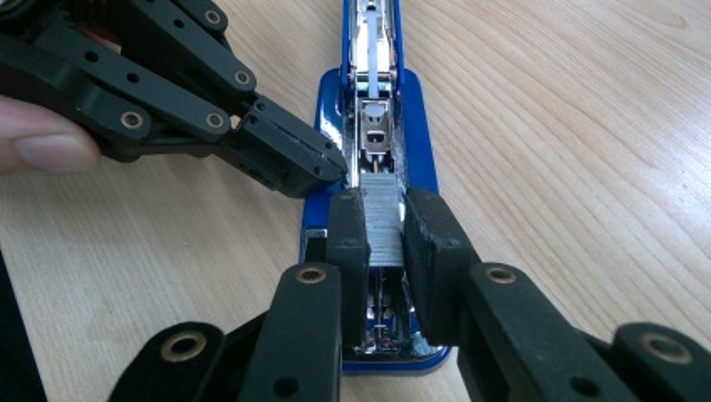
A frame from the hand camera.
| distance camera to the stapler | 15.6 centimetres. |
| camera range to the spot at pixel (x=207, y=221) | 15.4 centimetres. |
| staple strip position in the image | (x=386, y=230) |
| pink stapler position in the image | No pink stapler visible. |
